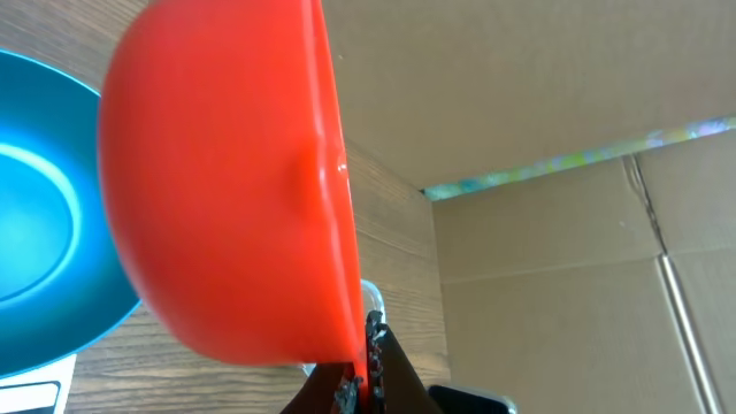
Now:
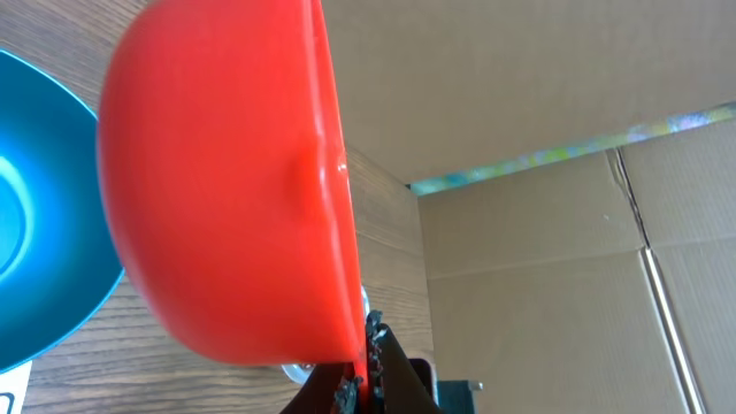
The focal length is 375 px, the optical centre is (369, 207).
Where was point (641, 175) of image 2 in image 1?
[658, 181]
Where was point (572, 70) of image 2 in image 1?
[586, 78]
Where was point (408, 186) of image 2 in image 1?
[422, 192]
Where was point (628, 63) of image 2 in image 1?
[644, 71]
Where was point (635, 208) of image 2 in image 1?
[652, 215]
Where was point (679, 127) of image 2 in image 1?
[698, 133]
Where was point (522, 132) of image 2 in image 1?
[537, 139]
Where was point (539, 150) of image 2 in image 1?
[554, 156]
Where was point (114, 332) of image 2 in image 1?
[146, 329]
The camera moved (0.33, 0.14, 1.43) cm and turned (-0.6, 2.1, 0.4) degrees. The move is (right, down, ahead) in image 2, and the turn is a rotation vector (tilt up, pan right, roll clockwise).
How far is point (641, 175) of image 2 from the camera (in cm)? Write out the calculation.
Match in image 1: (658, 181)
Lens distortion: small
With the camera's turn undone = (658, 181) rotated by (0.6, -2.1, -0.4) degrees = (637, 176)
Disparity in x = 637 - 641 = -4 px, too small to triangulate
Depth by eye: about 72.7 cm
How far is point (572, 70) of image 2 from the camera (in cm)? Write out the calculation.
Match in image 1: (586, 78)
Lens distortion: small
With the camera's turn undone = (586, 78) rotated by (0.6, -2.1, -0.4) degrees = (568, 75)
Disparity in y = 75 - 70 = 5 px, too small to triangulate
Depth by eye: about 56.4 cm
